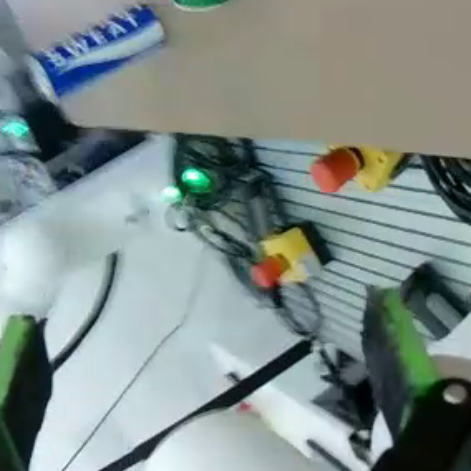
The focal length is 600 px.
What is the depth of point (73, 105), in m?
1.117
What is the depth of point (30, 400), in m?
0.118
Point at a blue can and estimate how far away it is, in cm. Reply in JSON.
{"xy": [131, 32], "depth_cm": 58.3}
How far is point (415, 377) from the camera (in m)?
0.104
